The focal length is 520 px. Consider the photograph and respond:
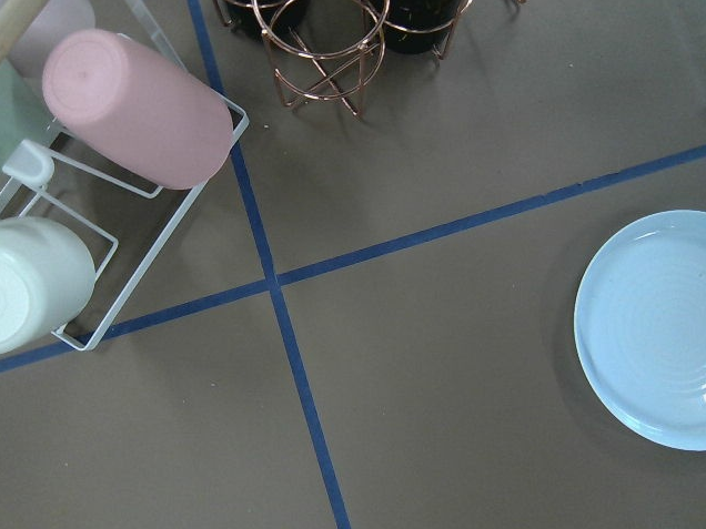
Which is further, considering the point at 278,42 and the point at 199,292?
the point at 199,292

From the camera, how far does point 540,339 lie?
415mm

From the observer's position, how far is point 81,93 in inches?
10.39

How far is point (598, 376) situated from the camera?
409 millimetres

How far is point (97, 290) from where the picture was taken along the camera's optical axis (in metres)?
0.413

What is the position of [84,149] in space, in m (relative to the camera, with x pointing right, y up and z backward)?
(-0.222, 0.096, -0.427)

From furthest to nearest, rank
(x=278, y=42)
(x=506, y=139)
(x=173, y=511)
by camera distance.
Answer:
(x=506, y=139), (x=173, y=511), (x=278, y=42)

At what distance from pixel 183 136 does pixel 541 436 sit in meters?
0.341

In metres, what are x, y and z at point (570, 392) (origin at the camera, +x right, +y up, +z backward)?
(0.172, -0.102, -0.410)

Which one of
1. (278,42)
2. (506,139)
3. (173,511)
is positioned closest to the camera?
(278,42)

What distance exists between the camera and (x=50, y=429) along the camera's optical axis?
40.1cm

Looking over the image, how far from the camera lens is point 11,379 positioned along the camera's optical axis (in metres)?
0.405

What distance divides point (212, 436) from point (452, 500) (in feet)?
0.632

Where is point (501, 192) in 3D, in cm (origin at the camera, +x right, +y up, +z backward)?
(12.3, 6.0, -42.8)

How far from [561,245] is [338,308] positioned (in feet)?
0.623

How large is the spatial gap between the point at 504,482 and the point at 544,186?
0.240 m

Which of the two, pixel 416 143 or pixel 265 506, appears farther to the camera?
pixel 416 143

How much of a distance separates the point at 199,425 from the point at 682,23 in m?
0.529

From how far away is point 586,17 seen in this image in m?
0.446

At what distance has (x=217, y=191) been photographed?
0.424m

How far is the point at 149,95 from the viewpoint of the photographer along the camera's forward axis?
279 millimetres

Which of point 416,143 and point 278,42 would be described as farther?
point 416,143

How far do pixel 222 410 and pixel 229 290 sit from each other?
0.095 metres
